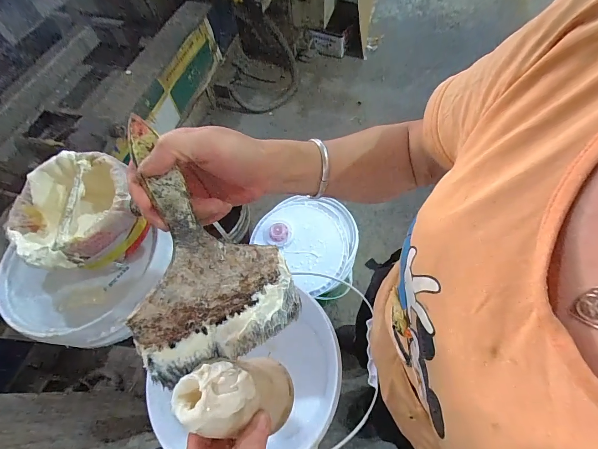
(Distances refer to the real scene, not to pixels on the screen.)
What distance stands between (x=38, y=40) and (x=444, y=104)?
2.137 metres

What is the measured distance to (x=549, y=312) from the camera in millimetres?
139

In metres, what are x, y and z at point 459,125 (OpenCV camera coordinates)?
(0.132, -0.081, 0.251)

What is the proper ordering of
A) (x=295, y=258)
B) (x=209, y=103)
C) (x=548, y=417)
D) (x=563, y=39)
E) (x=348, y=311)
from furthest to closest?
(x=209, y=103) → (x=348, y=311) → (x=295, y=258) → (x=563, y=39) → (x=548, y=417)

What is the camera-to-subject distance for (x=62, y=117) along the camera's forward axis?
91.6 centimetres

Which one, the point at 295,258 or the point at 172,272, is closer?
the point at 172,272

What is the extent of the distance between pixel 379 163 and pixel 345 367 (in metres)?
0.984

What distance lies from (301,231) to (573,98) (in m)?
0.762

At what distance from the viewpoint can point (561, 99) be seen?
16.2 cm

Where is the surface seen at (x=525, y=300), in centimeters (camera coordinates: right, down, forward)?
(11.5, 3.9, 15.5)

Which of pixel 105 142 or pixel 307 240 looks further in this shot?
pixel 105 142

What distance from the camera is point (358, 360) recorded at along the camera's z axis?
111.8cm

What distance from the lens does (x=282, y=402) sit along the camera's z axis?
261 mm

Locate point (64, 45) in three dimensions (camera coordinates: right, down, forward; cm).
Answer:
(-124.0, -94.4, 161.2)

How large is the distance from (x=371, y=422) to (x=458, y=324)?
1.080 m

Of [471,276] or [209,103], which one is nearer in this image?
[471,276]

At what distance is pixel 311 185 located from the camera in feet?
1.038

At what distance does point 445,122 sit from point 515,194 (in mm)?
125

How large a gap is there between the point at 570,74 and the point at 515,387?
164 millimetres

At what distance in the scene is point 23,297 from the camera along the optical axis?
0.524m

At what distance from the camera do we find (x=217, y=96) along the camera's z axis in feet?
5.235

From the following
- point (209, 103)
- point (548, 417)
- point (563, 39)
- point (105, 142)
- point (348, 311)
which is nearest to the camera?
point (548, 417)

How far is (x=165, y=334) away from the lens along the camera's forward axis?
0.220m
